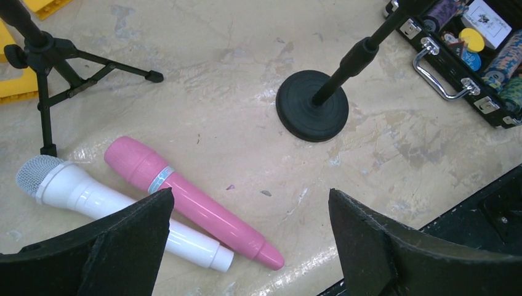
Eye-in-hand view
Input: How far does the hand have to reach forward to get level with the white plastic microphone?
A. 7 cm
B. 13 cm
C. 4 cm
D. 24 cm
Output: A
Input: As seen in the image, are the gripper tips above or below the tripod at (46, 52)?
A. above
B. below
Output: B
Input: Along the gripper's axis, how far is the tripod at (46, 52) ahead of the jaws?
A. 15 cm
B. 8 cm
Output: A
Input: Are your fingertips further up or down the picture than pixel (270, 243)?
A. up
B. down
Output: A
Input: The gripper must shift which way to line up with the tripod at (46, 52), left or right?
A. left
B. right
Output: A
